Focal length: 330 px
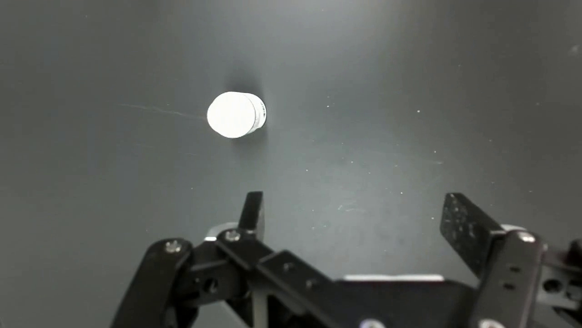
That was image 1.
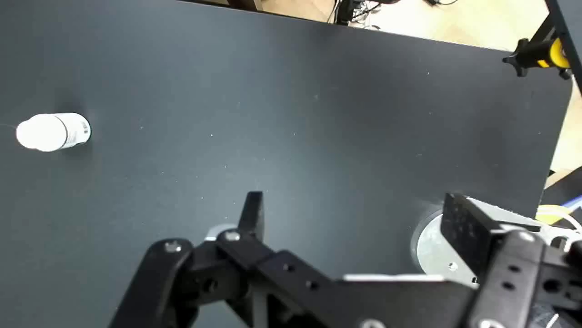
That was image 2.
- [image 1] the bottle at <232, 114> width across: 5.8 cm.
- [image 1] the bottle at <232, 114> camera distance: 40.8 cm.
